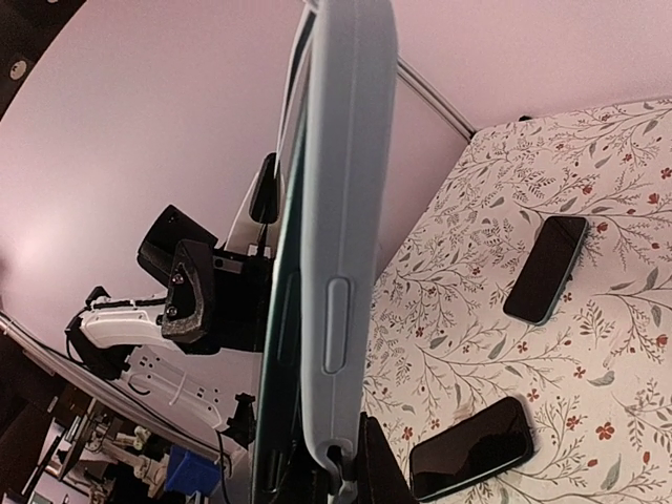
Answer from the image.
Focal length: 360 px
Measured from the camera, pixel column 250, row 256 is 10.1 in away.
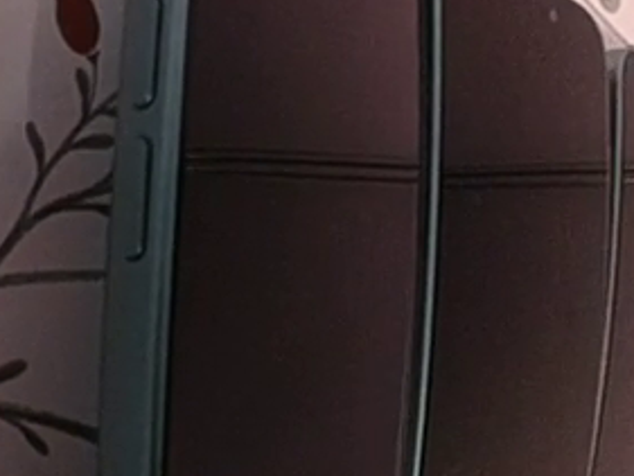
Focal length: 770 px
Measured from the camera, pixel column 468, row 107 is 5.4 in away.
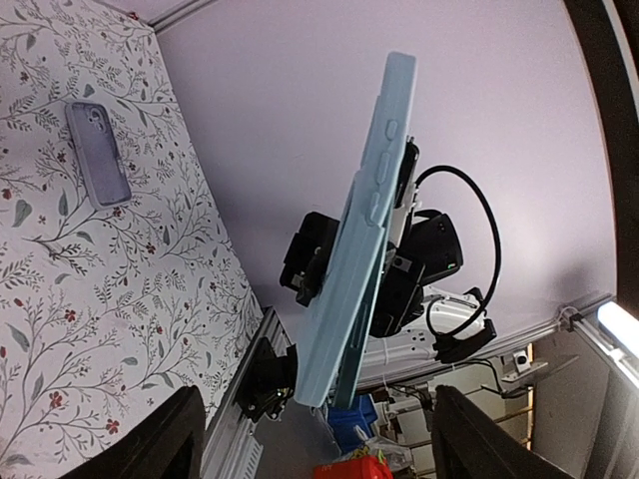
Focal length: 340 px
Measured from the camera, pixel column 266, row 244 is 29.5 in away.
